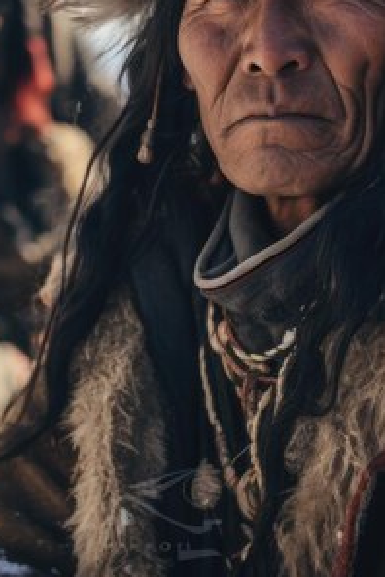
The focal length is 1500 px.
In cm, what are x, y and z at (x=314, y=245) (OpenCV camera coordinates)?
(15, -5, 182)

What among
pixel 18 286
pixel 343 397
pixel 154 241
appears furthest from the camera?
pixel 18 286

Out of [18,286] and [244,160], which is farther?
[18,286]

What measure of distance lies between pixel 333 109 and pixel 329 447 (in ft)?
1.44

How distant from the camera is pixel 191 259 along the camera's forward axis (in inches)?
81.3

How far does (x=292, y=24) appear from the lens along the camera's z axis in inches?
73.9

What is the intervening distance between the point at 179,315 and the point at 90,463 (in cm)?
23

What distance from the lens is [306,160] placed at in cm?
188

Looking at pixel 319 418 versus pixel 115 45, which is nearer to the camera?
pixel 319 418

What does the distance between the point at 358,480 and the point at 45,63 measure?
3.41 m

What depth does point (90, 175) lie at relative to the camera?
2.15m

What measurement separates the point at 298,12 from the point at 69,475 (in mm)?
695

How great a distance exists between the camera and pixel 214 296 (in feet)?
6.26

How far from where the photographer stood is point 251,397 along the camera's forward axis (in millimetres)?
1923

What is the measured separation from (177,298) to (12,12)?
306cm

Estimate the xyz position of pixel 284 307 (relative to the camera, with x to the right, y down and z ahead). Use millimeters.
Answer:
(114, 24, 1862)

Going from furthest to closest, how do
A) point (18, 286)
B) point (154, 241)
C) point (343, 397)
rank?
point (18, 286), point (154, 241), point (343, 397)

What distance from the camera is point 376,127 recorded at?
1.90m

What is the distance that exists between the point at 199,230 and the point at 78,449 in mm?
353

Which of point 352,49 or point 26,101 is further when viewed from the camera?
point 26,101

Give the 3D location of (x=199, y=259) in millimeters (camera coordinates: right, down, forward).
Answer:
(9, -39, 1999)

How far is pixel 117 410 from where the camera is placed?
6.42 feet

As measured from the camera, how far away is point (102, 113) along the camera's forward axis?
14.8 ft
